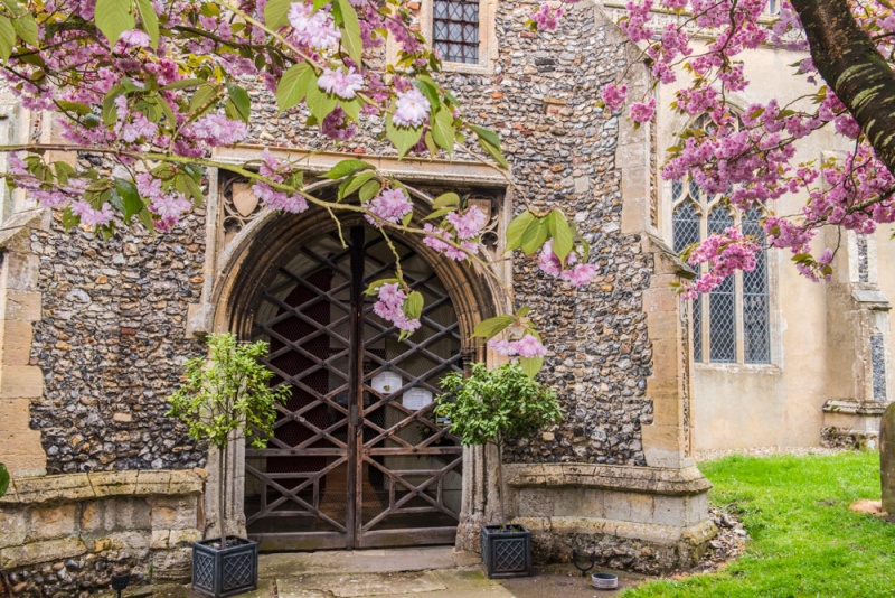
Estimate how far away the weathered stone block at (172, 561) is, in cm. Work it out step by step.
Opposite edges: (151, 563), (191, 563)
True size ≈ 32.5 cm
Size in the image = 191 - 151 = 40 px
Focal length ≈ 700 px
Distance = focal length * true size / size in the image = 700 * 32.5 / 40 = 568.8 cm
